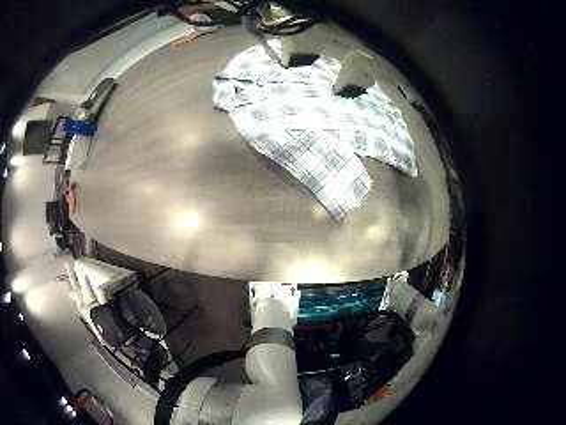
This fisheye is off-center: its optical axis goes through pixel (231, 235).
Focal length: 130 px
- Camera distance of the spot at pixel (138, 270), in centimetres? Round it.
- That's 141cm.
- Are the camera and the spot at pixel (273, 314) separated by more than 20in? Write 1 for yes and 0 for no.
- 0
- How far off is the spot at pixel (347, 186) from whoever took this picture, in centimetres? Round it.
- The camera is 17cm from the spot at pixel (347, 186).
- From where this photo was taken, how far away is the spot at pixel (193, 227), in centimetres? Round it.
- Somewhere near 27cm.
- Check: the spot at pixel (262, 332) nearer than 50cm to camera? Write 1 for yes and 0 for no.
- 1
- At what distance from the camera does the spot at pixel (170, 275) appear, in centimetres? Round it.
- Close to 128cm.
